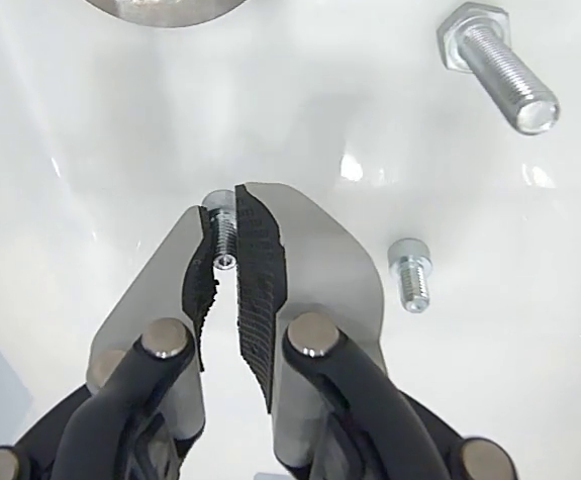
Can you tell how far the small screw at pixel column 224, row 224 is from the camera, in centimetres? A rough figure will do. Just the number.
13
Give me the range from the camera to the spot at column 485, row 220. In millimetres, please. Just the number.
141
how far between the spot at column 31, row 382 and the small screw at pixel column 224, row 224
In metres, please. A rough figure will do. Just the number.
0.15
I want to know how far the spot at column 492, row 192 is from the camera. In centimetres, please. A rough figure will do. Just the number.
13
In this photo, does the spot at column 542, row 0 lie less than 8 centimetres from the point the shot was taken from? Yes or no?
No.
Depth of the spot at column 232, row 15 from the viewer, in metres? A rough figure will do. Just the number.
0.11
